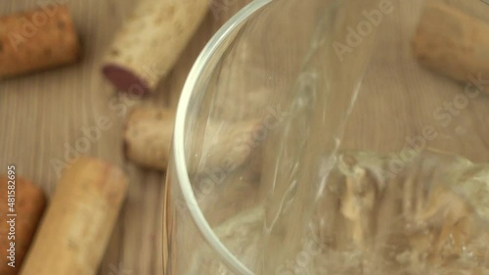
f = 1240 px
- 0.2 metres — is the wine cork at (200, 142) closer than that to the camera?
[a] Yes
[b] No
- b
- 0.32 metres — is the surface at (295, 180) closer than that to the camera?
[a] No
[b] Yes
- a
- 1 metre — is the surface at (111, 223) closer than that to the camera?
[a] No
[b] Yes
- b
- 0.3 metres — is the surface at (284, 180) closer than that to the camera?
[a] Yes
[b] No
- b
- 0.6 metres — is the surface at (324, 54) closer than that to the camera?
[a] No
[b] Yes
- b
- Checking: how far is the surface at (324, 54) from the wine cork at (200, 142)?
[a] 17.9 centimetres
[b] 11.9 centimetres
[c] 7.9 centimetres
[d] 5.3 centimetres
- c
